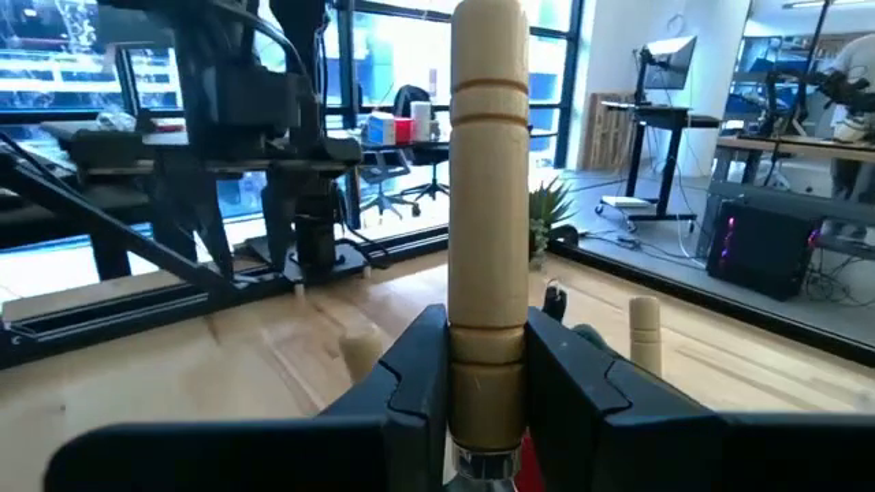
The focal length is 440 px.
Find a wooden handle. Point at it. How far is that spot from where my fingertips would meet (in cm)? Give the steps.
Where the fingertips would meet: at (489, 321), depth ~ 10.9 cm
Wooden handle: at (488, 178), depth ~ 9.0 cm
Ahead = object depth - fingertip depth = 9.0 - 10.9 = -1.9 cm
Right of the fingertips ~ -0.2 cm
Down from the fingertips ~ -3.2 cm
Distance = sqrt(ahead**2 + right**2 + down**2) = sqrt((-1.9)**2 + (-0.2)**2 + (-3.2)**2) = 3.7 cm
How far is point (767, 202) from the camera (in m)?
2.77
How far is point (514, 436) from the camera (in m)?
0.09
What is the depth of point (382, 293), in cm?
62.5
